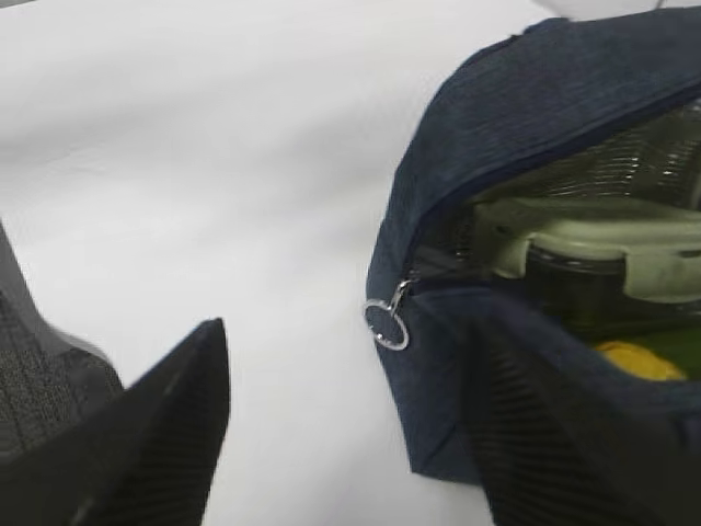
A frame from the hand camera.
Sideways, where's the bag at (583,411) compared to the fingertips? Use cm. Round it. Number only. Use signs: + is right. 3
